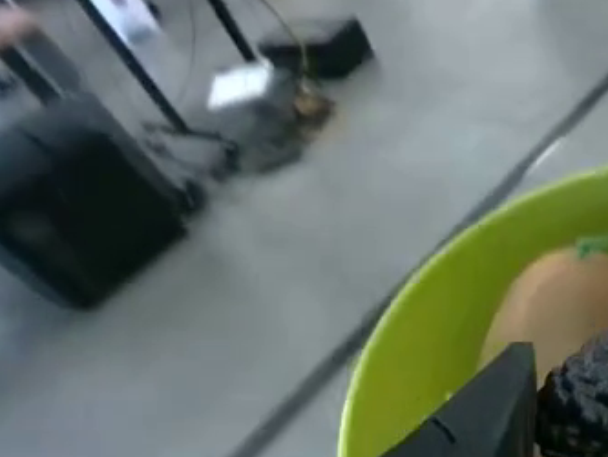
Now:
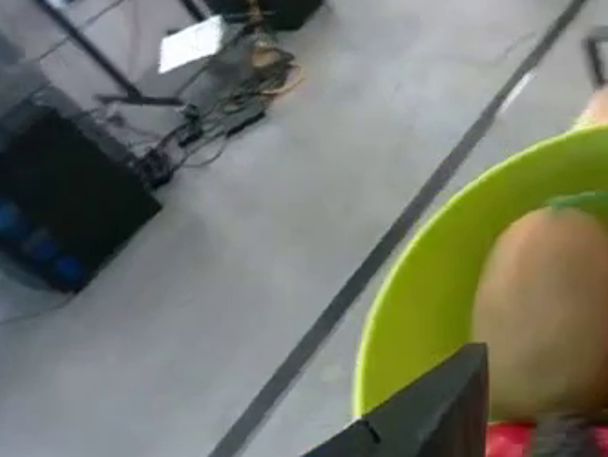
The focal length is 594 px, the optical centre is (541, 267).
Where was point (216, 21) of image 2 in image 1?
[266, 65]
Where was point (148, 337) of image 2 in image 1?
[156, 362]
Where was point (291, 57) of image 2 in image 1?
[332, 104]
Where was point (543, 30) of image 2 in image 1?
[578, 98]
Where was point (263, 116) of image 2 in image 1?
[299, 157]
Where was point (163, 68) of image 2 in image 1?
[211, 105]
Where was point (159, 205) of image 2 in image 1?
[185, 232]
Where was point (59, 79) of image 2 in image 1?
[113, 107]
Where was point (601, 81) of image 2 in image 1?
out of view
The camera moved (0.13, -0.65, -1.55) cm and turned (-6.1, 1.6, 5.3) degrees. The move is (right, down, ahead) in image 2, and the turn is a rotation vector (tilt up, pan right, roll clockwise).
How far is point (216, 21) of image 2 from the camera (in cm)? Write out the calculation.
Match in image 1: (266, 65)
Lens distortion: small
Without the rotation = (266, 65) rotated by (6.1, -1.6, -5.3) degrees = (212, 17)
Shift in x = 212 - 216 = -4 px, too small to triangulate
Depth by eye ≈ 285.1 cm
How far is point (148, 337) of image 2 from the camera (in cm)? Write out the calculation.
Match in image 1: (156, 362)
Lens distortion: small
Without the rotation = (156, 362) rotated by (6.1, -1.6, -5.3) degrees = (145, 335)
Shift in x = 145 - 148 = -3 px, too small to triangulate
Depth by eye ≈ 190.5 cm
